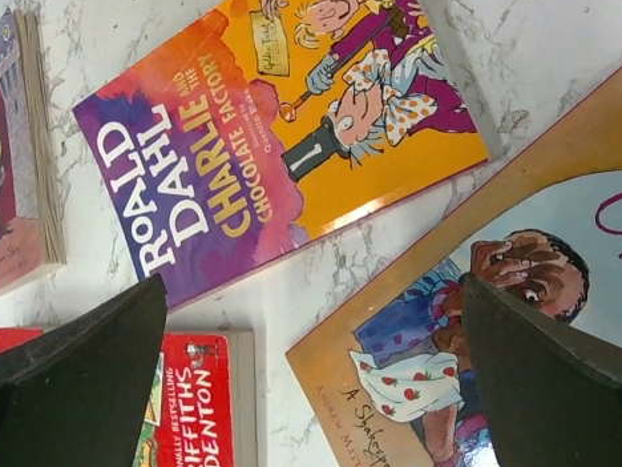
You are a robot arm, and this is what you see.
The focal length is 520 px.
Operator: Which sits closer to the camera, point (194,257) or point (336,367), in this frame? Answer in a sentence.
Robot: It looks like point (336,367) is nearer.
Operator: Which sits closer to the camera, point (176,91) or point (557,190), in this frame? Answer in a sentence.
Robot: It looks like point (557,190) is nearer.
Operator: Which sits closer to the camera, point (60,4) or point (152,52), in this frame? Answer in a sentence.
Robot: It looks like point (152,52) is nearer.
Operator: Estimate, in the real 3D scene, the distance from point (336,367) to point (176,91). Tell me briefly.
Robot: About 161 mm apart.
Operator: What is the depth value of point (459,185)? Tell me briefly.
Robot: 216 mm or so.
